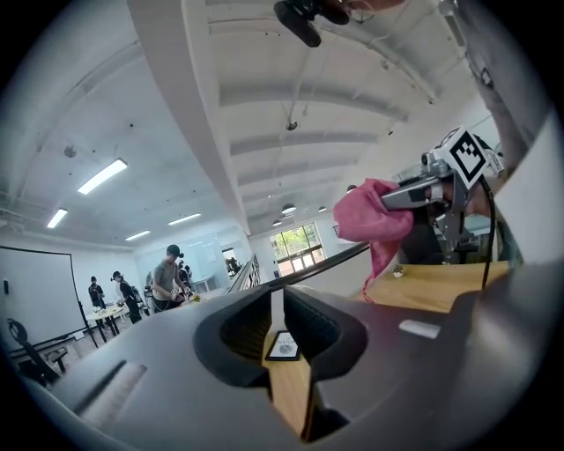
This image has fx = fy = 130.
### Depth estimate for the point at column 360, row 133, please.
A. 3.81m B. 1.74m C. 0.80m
A. 3.81m

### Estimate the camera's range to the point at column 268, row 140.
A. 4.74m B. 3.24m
B. 3.24m

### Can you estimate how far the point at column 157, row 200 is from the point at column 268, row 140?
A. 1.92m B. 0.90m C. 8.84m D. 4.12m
D. 4.12m

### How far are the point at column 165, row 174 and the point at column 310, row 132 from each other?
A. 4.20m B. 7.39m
A. 4.20m

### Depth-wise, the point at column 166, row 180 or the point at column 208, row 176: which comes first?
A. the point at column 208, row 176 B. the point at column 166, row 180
A. the point at column 208, row 176

